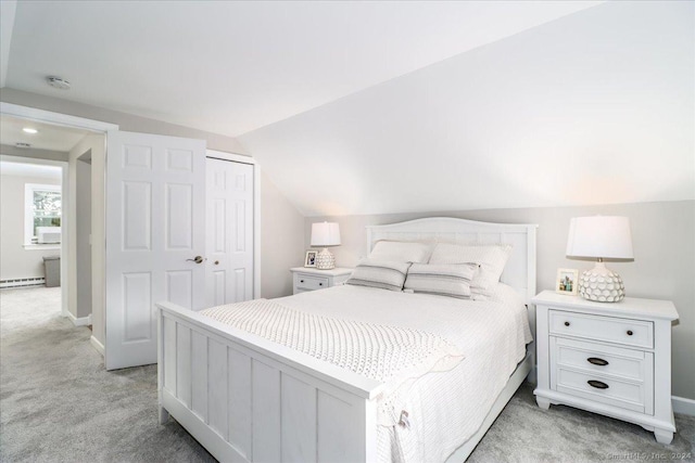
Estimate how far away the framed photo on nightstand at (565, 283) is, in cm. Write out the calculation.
Endpoints: (567, 268), (567, 294)
Actual span ~ 18.4 cm
Apparent span = 294 - 268 = 26 px
Focal length ~ 350 px
Depth = focal length * actual span / apparent span = 350 * 18.4 / 26 = 247.7 cm
